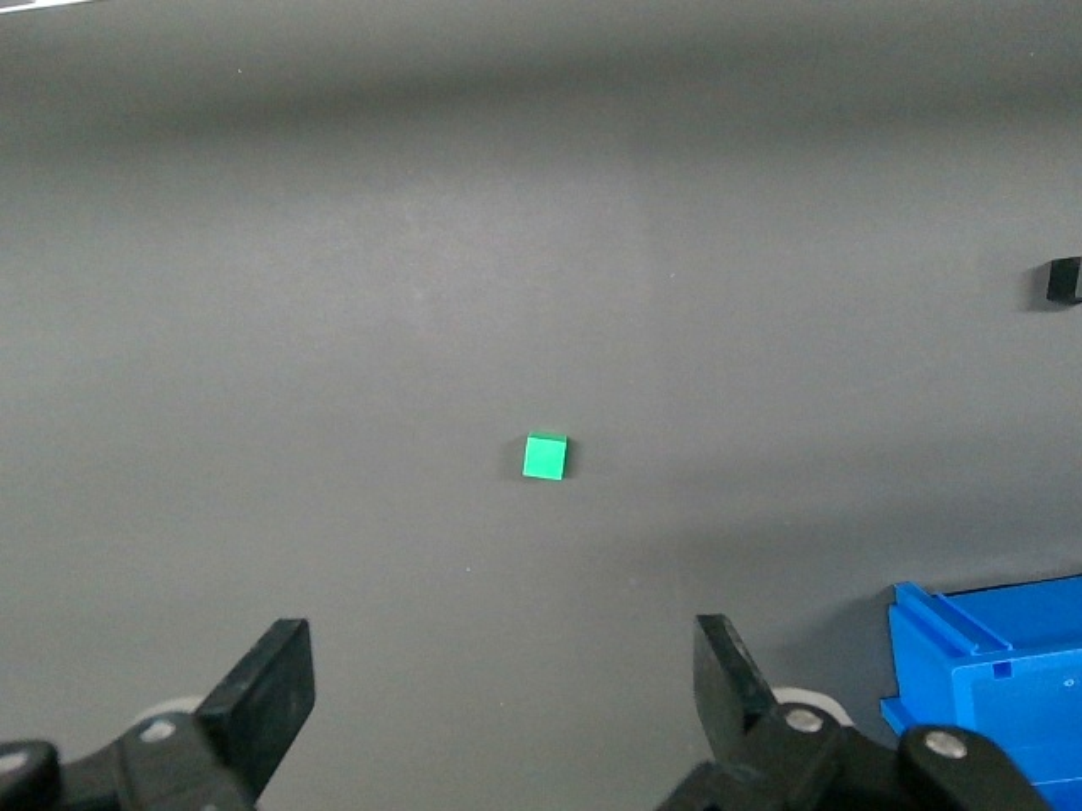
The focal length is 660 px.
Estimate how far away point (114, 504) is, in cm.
64.6
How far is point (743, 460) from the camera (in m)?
0.609
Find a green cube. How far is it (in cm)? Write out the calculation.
Pixel: (546, 448)
Edges: (542, 477), (548, 435)
Size in pixels = sqrt((548 - 542)**2 + (477 - 435)**2) = 42 px
Real size ~ 3.9 cm
Distance = focal length * real size / size in pixels = 660 * 3.9 / 42 = 61.3 cm
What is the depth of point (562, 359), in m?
0.607
